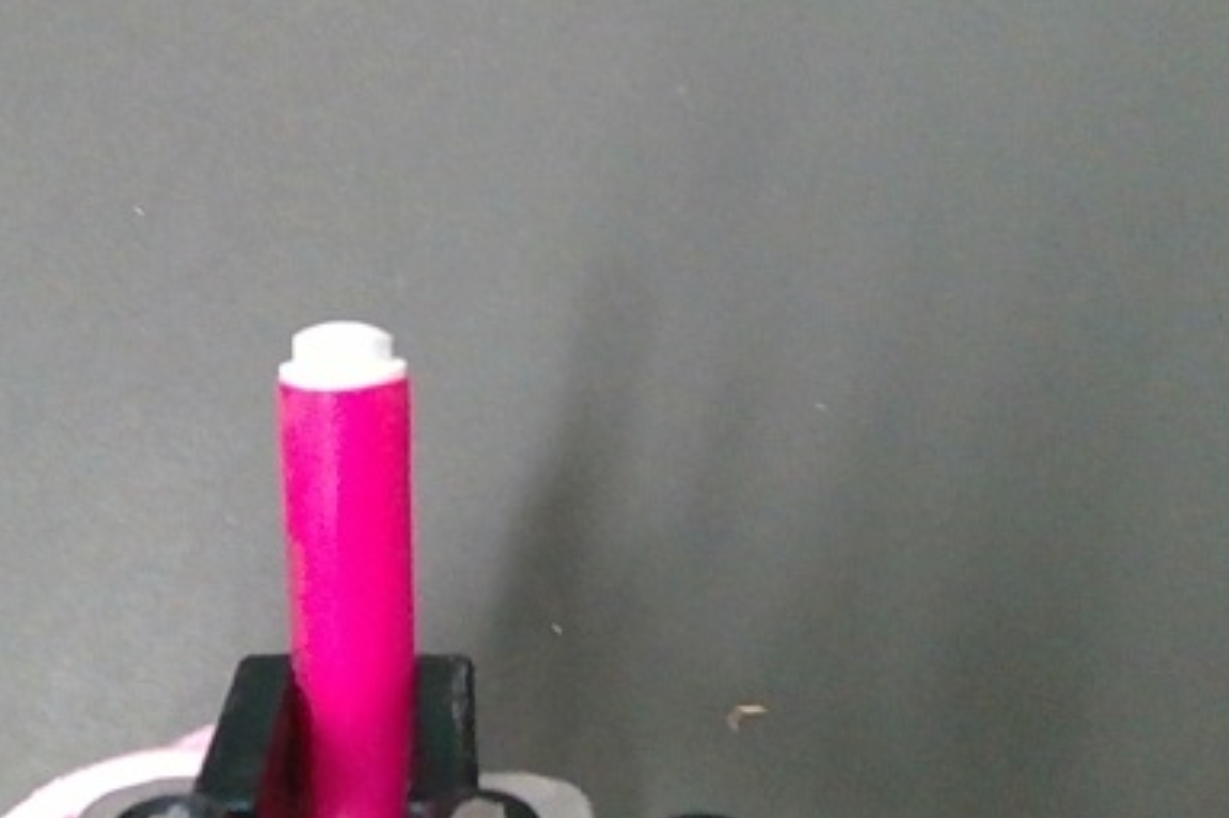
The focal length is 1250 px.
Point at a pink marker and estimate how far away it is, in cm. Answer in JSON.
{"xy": [344, 399], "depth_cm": 14.3}
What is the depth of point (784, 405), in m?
0.288
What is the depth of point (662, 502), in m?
0.284
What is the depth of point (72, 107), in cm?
30.6
